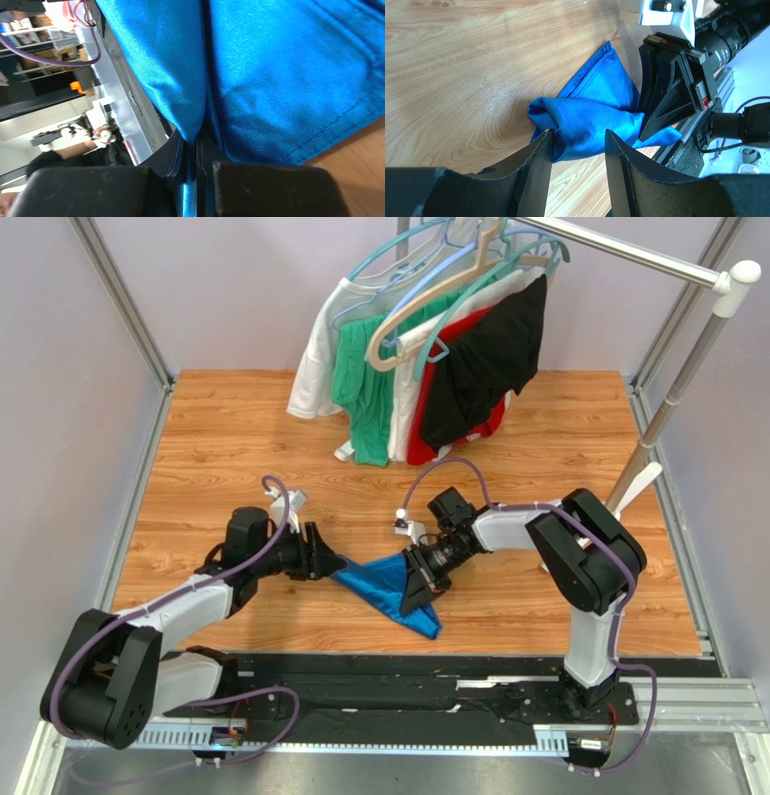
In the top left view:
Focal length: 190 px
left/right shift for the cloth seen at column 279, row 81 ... right: 1.5in
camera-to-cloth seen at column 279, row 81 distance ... 3.2in
